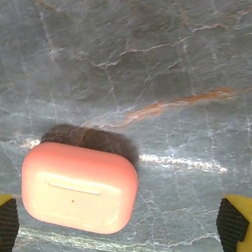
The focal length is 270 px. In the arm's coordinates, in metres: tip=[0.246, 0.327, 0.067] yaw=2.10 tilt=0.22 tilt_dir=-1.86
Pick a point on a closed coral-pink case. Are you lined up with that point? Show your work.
Closed coral-pink case: at (80, 187)
Where the gripper would land: (131, 145)
Gap right in the picture ≈ -0.023 m
Gap up in the picture ≈ -0.013 m
Picture right, in the arm's axes = (cos(yaw), sin(yaw)) = (cos(2.10), sin(2.10)) = (-0.505, 0.863)
Picture up, in the arm's axes = (-sin(yaw), cos(yaw)) = (-0.863, -0.505)
Move = gap right * picture right + gap up * picture up = -0.023 * (-0.505, 0.863) + (-0.013) * (-0.863, -0.505) = (0.023, -0.013) m
Target = tip + move = (0.246, 0.327) + (0.023, -0.013) = (0.269, 0.314) m
Distance to move = sqrt(0.023^2 + (-0.013)^2) = 0.026 m
Lined up (within 0.02 m)? 0.026 >= 0.02, so no
